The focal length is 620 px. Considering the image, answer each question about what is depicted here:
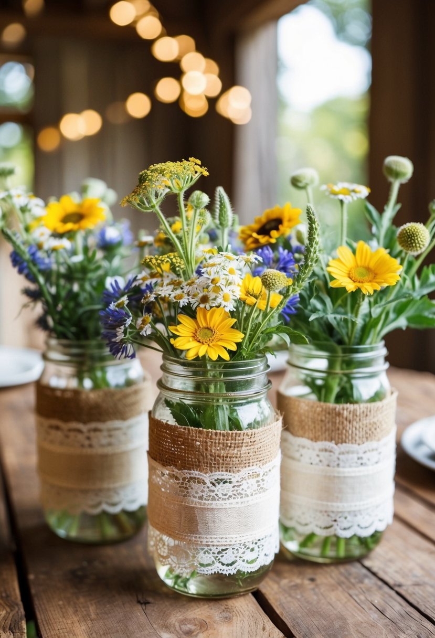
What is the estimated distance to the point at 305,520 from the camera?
0.64m

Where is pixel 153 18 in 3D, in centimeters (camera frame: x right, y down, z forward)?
(-35, -163, 337)

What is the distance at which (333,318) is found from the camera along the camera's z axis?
2.00 ft

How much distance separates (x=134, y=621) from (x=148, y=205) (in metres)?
0.37

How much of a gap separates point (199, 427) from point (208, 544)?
103mm

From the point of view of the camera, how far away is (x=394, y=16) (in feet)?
5.57

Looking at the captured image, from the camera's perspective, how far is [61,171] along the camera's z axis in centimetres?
379

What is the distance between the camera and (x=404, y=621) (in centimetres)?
56

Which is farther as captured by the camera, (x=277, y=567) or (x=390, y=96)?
(x=390, y=96)

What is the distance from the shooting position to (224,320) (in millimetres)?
521

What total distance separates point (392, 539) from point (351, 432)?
0.18 metres

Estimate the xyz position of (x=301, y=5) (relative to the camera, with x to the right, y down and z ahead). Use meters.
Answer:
(0.32, -1.21, 2.40)

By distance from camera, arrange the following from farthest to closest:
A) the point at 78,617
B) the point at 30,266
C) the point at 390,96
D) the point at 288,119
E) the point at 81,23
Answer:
the point at 288,119
the point at 81,23
the point at 390,96
the point at 30,266
the point at 78,617

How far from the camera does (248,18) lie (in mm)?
2672

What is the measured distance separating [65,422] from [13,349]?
0.96 metres

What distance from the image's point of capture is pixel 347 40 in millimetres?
5855

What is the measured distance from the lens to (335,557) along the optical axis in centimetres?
65

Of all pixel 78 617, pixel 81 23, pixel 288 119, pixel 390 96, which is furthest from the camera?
pixel 288 119

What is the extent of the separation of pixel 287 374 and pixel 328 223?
0.18m

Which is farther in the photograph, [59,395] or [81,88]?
[81,88]

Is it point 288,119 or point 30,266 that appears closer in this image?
point 30,266

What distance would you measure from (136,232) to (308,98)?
105 inches

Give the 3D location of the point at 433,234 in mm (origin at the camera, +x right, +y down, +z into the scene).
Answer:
(214, -84, 619)
